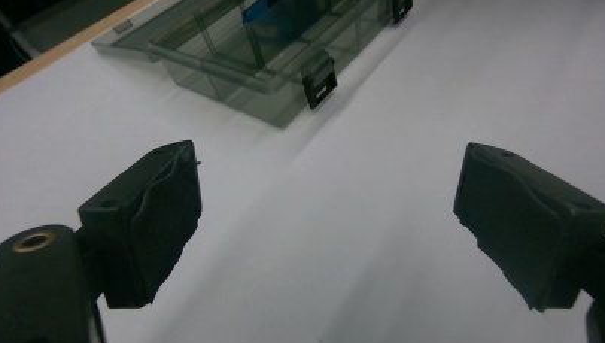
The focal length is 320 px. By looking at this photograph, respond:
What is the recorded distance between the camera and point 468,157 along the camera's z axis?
0.298ft

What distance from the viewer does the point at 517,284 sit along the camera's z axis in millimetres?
77

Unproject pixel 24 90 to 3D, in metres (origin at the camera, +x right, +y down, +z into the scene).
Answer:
(-0.281, -0.082, 0.329)

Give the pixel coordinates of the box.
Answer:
(237, 84)

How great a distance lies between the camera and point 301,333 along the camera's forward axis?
138mm

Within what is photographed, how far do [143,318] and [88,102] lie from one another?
0.225m

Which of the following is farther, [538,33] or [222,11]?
[222,11]

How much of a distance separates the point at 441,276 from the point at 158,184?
0.123 meters

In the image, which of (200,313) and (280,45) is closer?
(200,313)

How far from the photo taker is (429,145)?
189 millimetres

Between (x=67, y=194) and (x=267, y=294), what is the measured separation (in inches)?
6.49

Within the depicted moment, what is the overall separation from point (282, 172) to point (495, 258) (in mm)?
131

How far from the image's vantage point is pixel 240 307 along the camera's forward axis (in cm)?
14.9

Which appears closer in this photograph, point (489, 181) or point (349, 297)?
point (489, 181)

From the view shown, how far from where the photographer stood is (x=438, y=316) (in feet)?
0.431

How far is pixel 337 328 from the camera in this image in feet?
0.446

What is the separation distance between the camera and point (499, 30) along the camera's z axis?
24.7cm

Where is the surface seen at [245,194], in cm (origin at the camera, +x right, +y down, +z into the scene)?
(-3.4, 1.4, 19.2)
